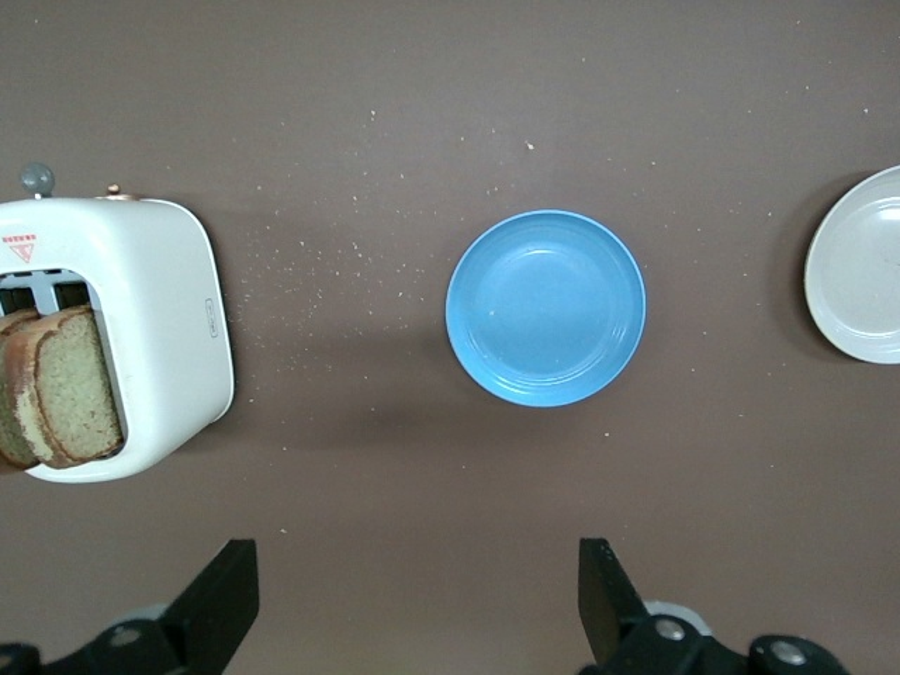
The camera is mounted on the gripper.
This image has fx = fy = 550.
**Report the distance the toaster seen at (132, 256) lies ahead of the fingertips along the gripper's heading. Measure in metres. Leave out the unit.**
0.259

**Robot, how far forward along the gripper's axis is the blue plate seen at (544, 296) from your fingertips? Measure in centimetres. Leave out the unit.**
39.6

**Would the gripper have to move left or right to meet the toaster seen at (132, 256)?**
left

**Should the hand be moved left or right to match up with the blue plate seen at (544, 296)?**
right

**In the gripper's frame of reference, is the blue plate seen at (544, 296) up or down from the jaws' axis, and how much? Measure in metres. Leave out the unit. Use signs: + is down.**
-0.076

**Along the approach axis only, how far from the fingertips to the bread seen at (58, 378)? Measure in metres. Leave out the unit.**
0.207

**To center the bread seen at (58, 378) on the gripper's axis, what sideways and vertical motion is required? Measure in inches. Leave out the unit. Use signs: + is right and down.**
[-10.3, -0.8]

